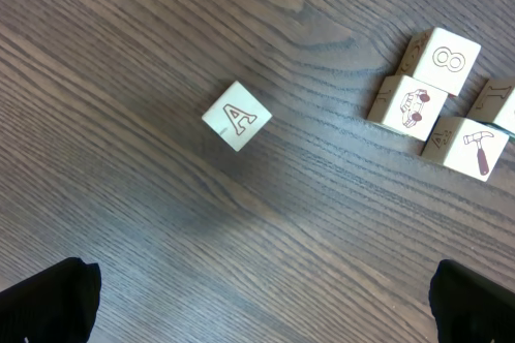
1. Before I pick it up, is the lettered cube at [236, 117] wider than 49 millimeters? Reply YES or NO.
NO
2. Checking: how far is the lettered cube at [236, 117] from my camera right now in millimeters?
about 193 millimeters
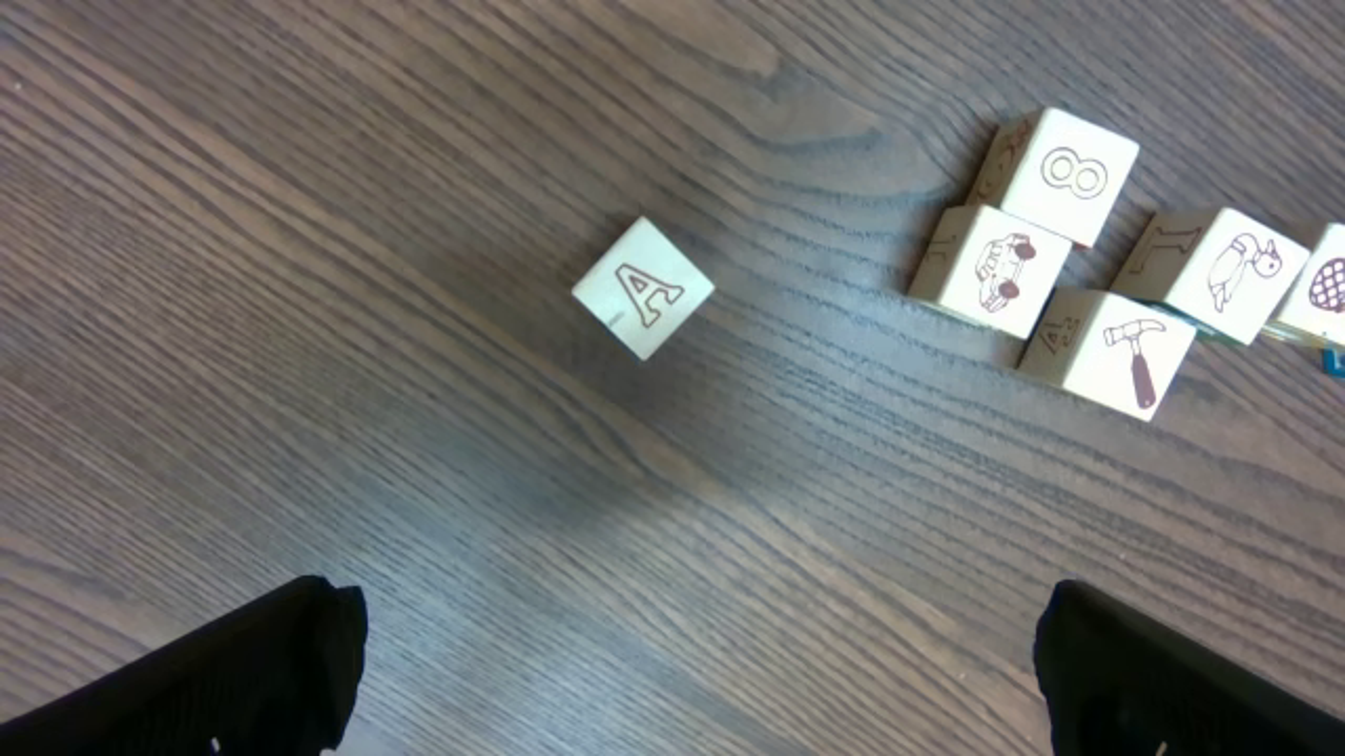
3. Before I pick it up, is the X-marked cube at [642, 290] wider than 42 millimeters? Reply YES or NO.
NO
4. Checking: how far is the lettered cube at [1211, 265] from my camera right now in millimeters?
about 194 millimeters
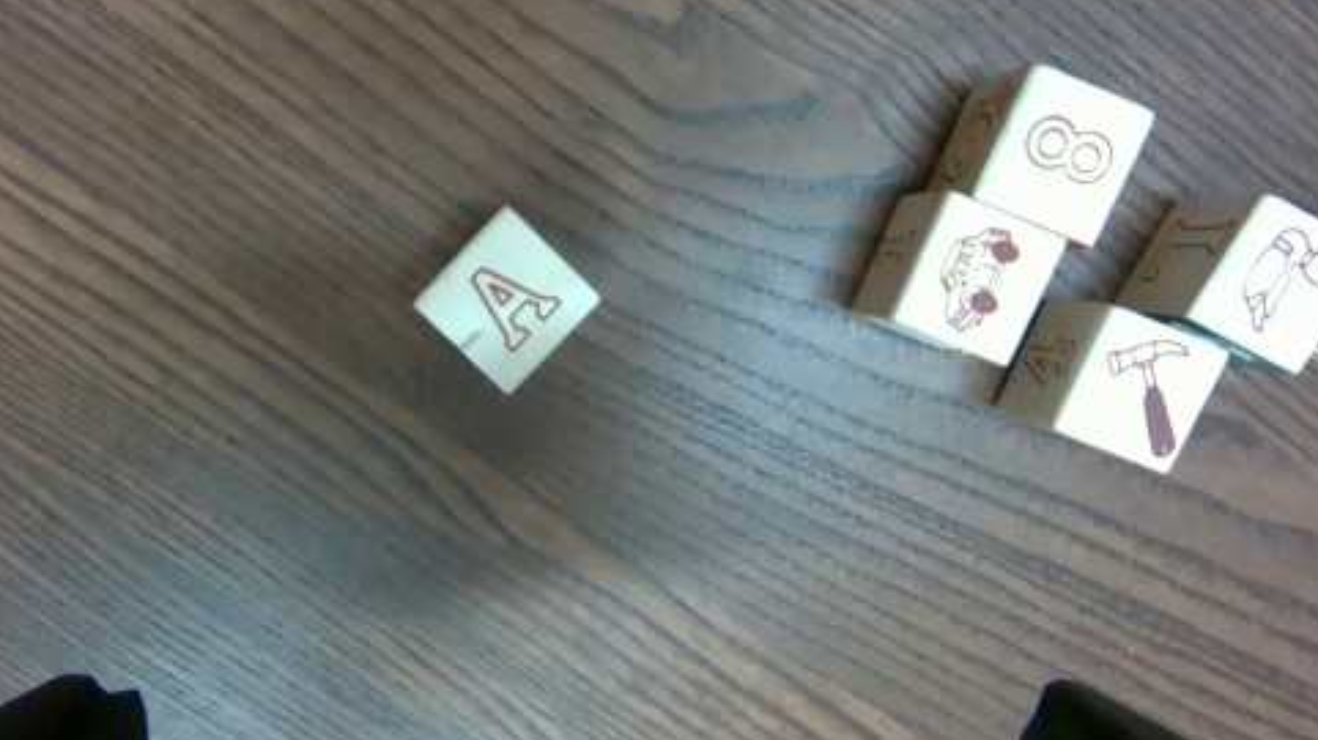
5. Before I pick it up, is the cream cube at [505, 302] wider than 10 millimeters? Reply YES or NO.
YES
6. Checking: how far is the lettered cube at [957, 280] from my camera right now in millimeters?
about 193 millimeters
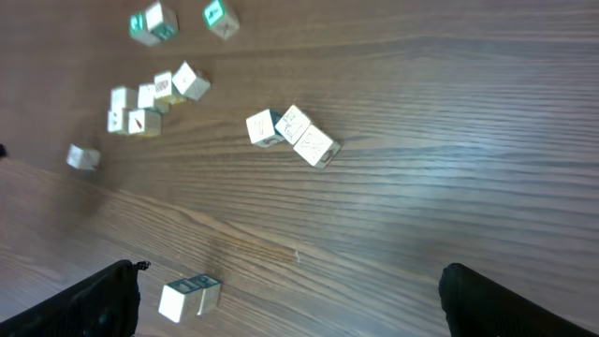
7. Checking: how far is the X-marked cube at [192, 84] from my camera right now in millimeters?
about 377 millimeters
